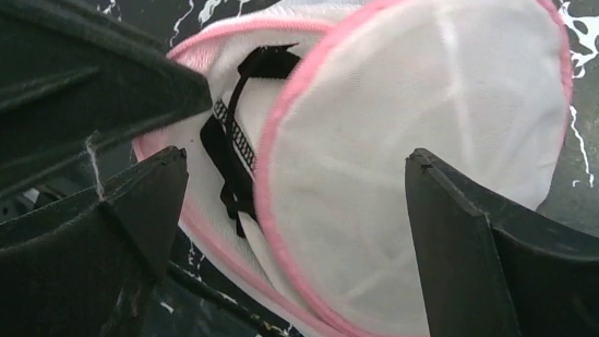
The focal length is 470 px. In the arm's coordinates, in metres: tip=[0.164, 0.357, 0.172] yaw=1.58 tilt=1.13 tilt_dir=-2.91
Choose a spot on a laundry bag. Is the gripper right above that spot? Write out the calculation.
Laundry bag: at (385, 65)
Spot straight below the gripper: (309, 161)
Offset right in the image ≈ 0.028 m
Offset up in the image ≈ 0.031 m
Image right, in the arm's axes = (cos(yaw), sin(yaw)) = (cos(1.58), sin(1.58)) = (-0.009, 1.000)
Image up, in the arm's axes = (-sin(yaw), cos(yaw)) = (-1.000, -0.009)
Move = offset right × image right + offset up × image up = 0.028 × (-0.009, 1.000) + 0.031 × (-1.000, -0.009) = (-0.031, 0.028) m
Target = tip + move = (0.164, 0.357) + (-0.031, 0.028) = (0.133, 0.385) m
Length of the move = √((-0.031)² + 0.028²) = 0.042 m
Lined up (within 0.02 m)? 0.042 ≥ 0.02, so no
